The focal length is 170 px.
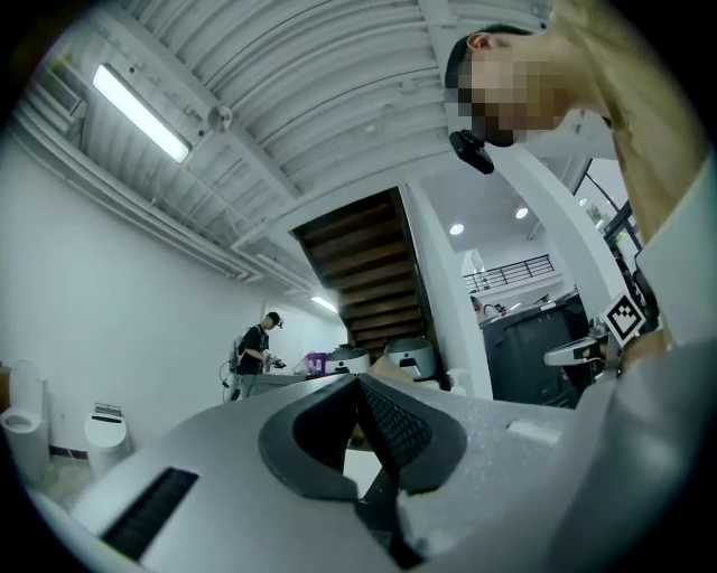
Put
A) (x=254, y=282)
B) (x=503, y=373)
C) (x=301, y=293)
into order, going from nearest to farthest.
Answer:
1. (x=503, y=373)
2. (x=254, y=282)
3. (x=301, y=293)

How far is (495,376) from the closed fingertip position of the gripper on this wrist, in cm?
128.0

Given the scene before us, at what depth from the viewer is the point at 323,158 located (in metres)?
1.39

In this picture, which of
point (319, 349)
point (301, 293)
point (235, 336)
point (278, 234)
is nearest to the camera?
point (278, 234)

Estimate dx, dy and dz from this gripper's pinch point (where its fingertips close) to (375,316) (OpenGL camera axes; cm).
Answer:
(27.2, -42.9, -272.4)

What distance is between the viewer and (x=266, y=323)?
2008 mm

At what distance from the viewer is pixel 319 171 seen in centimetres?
152.7

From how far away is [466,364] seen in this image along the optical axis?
85.9 cm

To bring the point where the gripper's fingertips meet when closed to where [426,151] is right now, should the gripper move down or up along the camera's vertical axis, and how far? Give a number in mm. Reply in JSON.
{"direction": "up", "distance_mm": 1242}

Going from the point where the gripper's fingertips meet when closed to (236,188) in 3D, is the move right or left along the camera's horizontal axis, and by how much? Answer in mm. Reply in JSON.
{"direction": "left", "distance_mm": 1372}

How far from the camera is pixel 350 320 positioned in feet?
9.65

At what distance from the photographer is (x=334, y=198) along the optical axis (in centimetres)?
156.2

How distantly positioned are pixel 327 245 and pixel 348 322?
1.43 meters

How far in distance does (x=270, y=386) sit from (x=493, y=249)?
856.6cm

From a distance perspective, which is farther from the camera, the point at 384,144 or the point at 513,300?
the point at 513,300

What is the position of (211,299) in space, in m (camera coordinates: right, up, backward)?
(-2.181, -0.169, -2.022)

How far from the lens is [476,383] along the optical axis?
727mm

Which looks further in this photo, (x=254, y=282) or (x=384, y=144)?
(x=254, y=282)

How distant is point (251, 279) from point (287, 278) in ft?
1.98

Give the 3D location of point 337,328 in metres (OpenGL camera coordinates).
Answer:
(-0.685, -1.295, -5.264)

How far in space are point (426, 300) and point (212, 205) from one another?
3161 millimetres

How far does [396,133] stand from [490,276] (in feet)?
23.87

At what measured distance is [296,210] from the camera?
64.30 inches

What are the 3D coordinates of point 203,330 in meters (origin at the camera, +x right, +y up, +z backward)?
(-2.146, -0.591, -1.803)

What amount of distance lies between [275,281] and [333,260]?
5.777 feet

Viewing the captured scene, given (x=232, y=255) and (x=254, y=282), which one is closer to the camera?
(x=232, y=255)

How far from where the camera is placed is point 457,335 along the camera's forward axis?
3.339 ft
